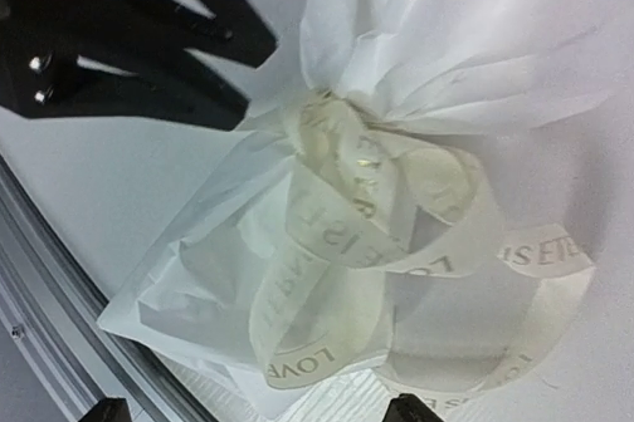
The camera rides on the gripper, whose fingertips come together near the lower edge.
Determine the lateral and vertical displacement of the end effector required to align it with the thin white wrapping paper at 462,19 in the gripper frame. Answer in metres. 0.076 m right; 0.087 m up.
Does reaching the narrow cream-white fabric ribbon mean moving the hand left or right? Right.
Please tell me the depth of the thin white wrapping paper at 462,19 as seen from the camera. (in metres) Approx. 0.142 m.
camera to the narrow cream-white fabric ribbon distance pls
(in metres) Approx. 0.157 m.
